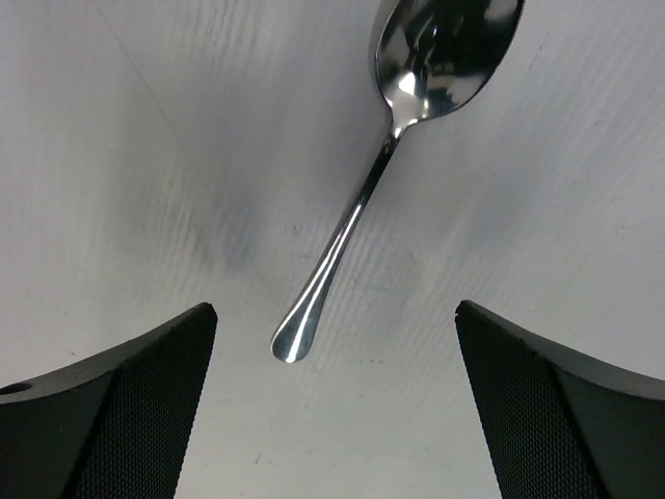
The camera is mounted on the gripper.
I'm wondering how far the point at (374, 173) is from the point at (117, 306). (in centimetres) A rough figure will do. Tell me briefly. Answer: Just about 12 cm.
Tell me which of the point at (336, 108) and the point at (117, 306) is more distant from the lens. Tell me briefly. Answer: The point at (117, 306), by depth.
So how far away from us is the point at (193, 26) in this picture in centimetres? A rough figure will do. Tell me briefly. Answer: Roughly 12 cm from the viewpoint.
